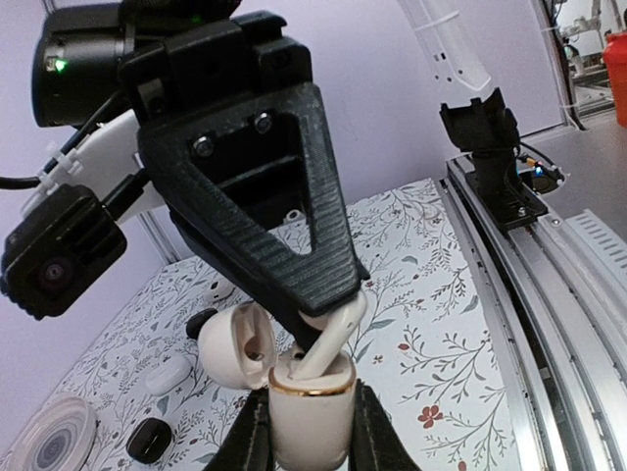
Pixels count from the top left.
camera depth of point <534, 167> - 42.1 centimeters
camera depth of point <513, 65> - 51.2 centimeters
camera depth of point <164, 338> - 47.8 centimeters
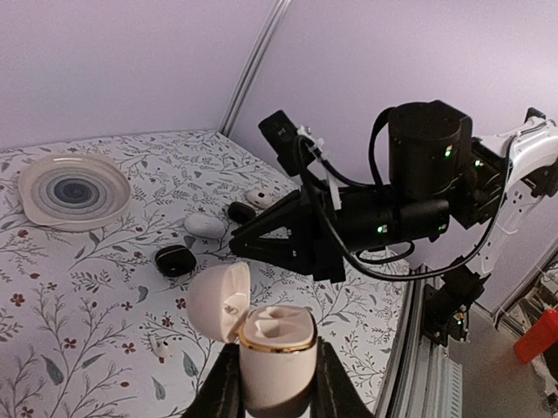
camera depth of point <64, 41> - 37.1 centimeters
camera depth of point <231, 247> - 27.8 centimeters
camera depth of point <36, 102> - 39.3 centimeters
